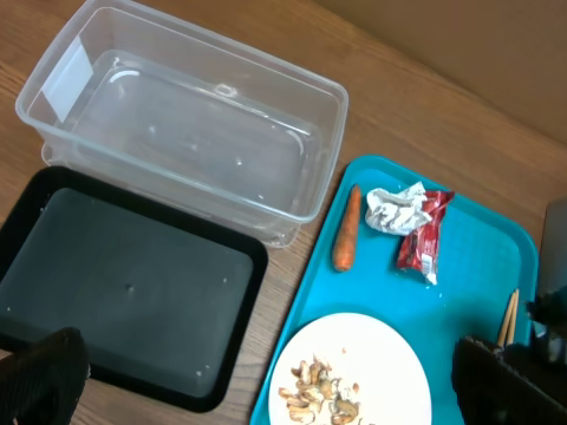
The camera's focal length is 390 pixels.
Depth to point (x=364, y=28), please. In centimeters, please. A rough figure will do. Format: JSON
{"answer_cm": 65}
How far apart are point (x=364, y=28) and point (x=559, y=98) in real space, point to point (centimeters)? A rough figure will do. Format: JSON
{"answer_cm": 32}
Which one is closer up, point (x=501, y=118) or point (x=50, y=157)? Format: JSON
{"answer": "point (x=50, y=157)"}
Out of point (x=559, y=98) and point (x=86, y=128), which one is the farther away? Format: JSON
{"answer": "point (x=559, y=98)"}
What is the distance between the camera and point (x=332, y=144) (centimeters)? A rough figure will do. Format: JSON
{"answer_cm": 44}
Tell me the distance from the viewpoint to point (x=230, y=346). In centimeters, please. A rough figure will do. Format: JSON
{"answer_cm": 42}
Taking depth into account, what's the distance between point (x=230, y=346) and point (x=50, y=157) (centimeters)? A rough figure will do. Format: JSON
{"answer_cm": 30}
